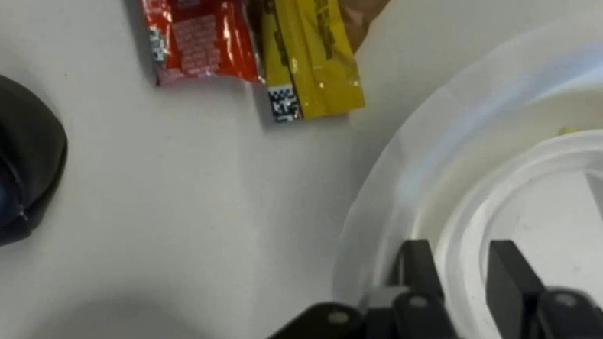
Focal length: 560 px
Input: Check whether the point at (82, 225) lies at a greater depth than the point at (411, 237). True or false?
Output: True.
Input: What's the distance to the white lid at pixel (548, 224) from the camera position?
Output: 17.4 cm.
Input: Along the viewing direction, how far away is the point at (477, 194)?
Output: 17.3 cm.
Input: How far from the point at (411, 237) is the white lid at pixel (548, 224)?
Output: 5.0 cm.
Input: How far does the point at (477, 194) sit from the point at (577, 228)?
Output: 3.5 cm.
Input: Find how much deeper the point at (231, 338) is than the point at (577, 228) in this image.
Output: 3.3 cm.
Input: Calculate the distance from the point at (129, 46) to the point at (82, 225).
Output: 6.5 cm.
